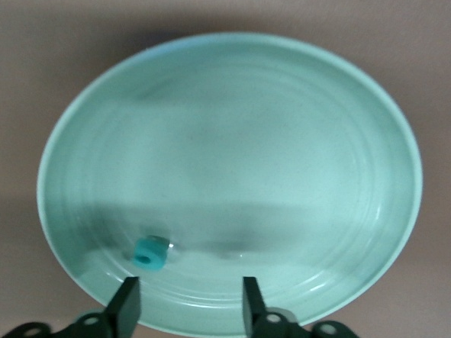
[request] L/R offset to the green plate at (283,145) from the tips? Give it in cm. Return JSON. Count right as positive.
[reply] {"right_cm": 5.0}
